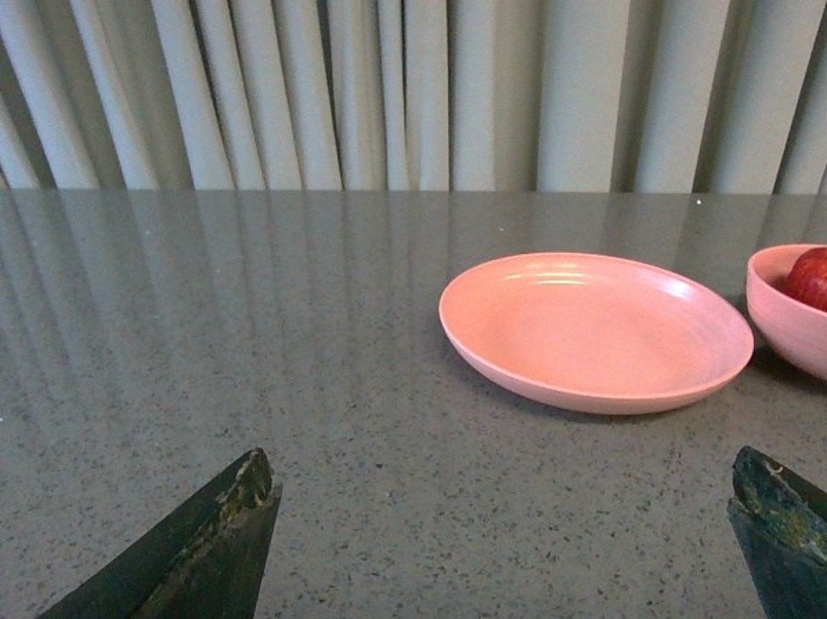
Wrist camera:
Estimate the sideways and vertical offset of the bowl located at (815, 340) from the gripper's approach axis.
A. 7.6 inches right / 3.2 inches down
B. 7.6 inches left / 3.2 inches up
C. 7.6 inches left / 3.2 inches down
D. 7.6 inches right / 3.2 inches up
A.
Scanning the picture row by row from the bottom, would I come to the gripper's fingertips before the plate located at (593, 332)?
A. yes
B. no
A.
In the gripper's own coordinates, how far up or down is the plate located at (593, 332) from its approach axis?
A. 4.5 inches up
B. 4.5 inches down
B.
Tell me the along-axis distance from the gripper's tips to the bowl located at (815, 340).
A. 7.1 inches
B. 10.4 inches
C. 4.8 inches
A.
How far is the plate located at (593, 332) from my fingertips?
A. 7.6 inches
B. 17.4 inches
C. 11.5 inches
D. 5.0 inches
C.
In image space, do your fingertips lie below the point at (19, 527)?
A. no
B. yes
A.
